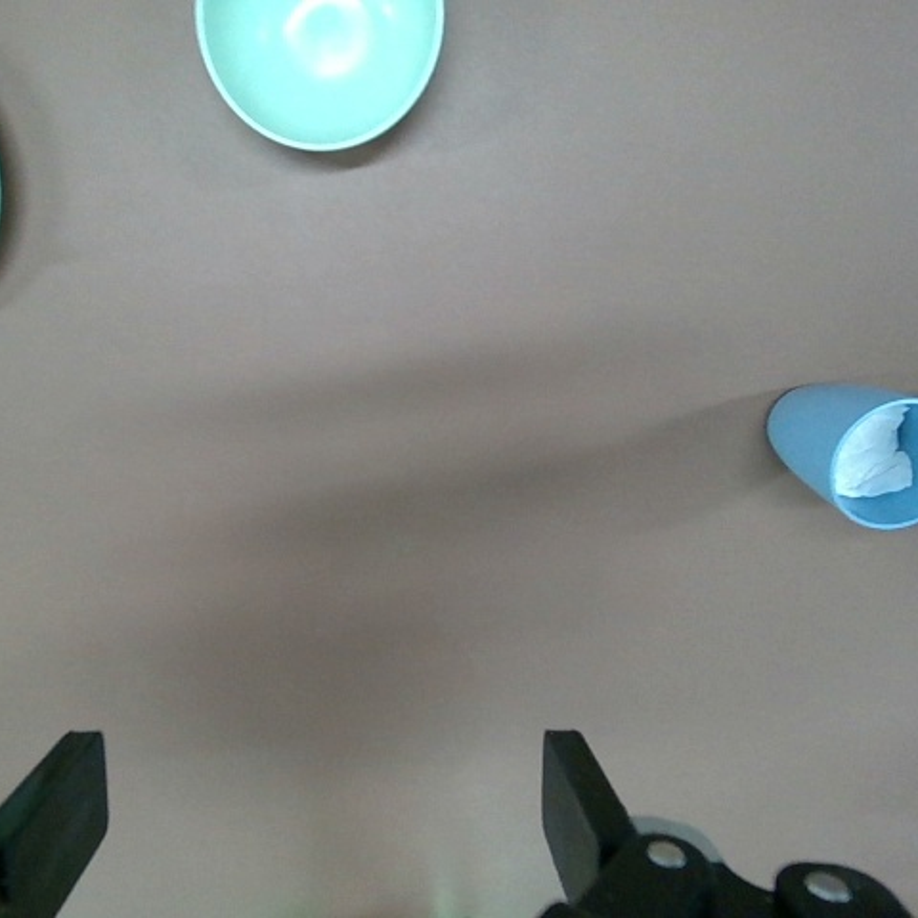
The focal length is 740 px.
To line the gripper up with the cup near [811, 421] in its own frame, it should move 29 centimeters right and 6 centimeters up.
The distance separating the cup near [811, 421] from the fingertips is 42 centimeters.
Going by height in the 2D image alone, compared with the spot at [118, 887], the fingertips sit higher.
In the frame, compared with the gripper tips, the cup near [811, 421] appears higher.
